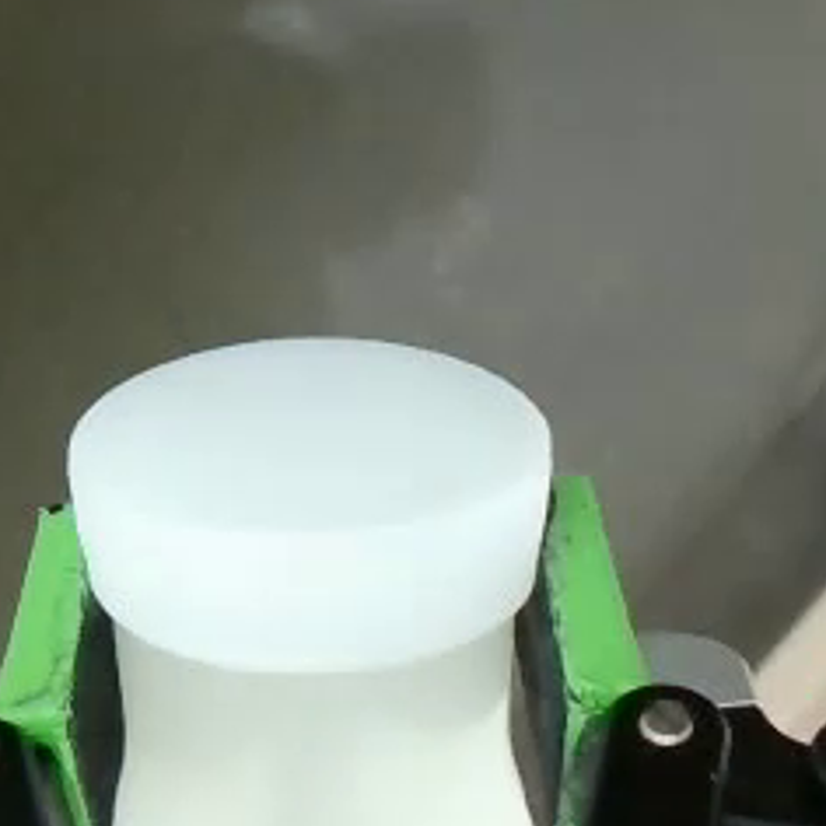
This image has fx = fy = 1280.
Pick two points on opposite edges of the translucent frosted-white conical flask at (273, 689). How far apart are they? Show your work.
Physical size ≈ 3.9 cm
Edges: (124, 689), (509, 689)
Size in the image = 509 − 124 = 385 px
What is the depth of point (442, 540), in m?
0.114
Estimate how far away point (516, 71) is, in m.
0.208
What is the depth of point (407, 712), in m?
0.119
